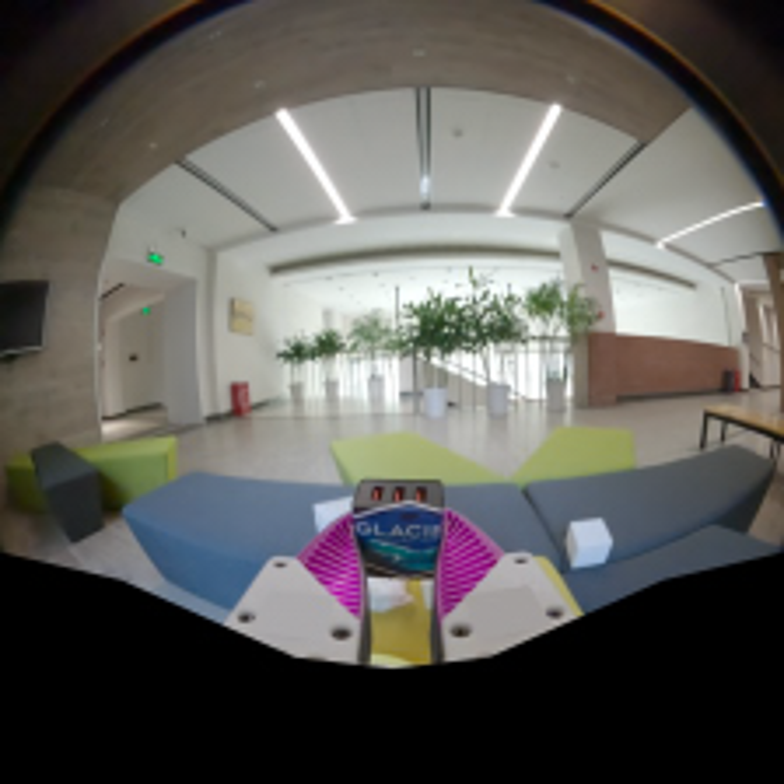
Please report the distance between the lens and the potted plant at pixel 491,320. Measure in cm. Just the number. 379.1
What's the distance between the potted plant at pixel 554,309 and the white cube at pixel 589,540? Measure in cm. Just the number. 413.5
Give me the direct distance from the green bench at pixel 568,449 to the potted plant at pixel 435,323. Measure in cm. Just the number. 290.6
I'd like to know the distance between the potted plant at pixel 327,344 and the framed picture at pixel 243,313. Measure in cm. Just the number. 182.5
